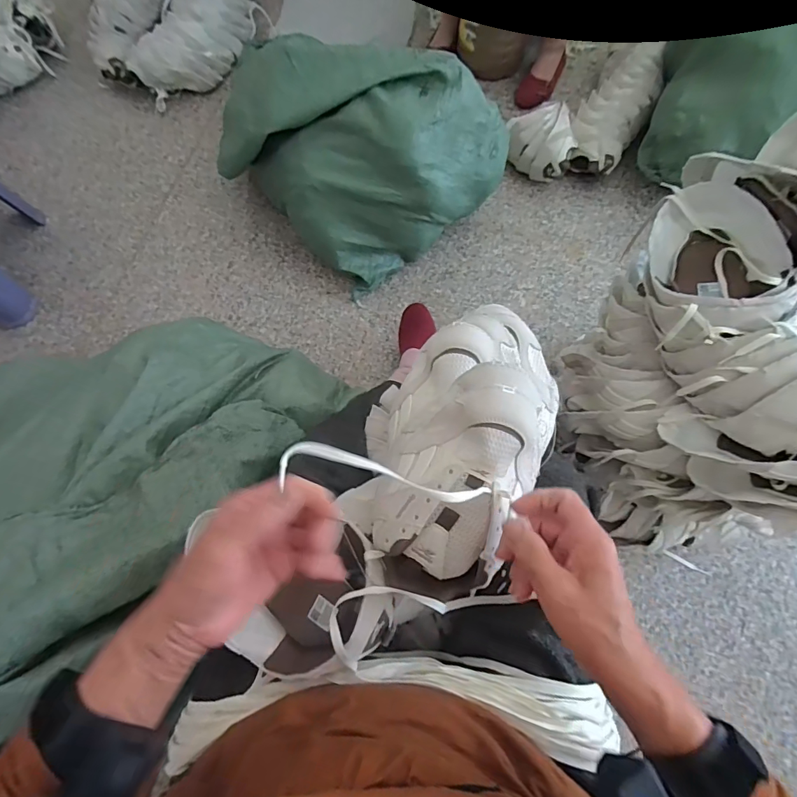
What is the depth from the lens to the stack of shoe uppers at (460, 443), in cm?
42.6
